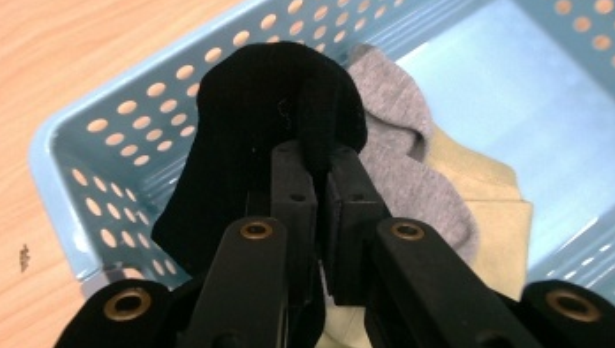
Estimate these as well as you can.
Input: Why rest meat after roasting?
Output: Resting lets the juices settle so the meat stays moist when cut.
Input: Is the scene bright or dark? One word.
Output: Bright
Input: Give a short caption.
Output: Gripper grasping black fabric in a basket
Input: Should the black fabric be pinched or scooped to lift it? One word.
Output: Pinched
Input: From this vantage point, how far off is the blue basket near <89, 193> (centimeters)? Reply in plain English.
Output: Approximately 15.7 centimeters.
